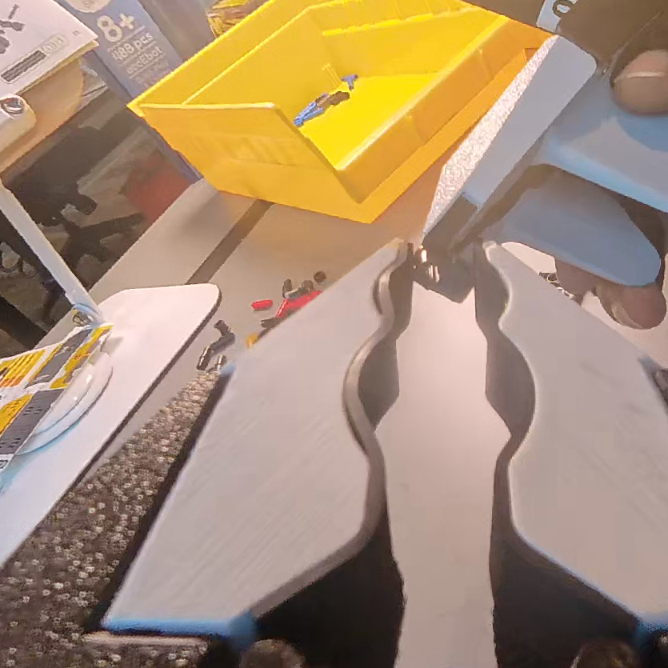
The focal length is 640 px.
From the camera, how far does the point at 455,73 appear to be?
417mm

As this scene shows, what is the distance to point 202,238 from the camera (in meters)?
0.586

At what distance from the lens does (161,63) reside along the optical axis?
651mm

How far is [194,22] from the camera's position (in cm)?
64.8

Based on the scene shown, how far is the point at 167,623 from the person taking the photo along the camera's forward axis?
0.225ft

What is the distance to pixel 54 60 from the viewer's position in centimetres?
43.9

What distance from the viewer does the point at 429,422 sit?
284 mm
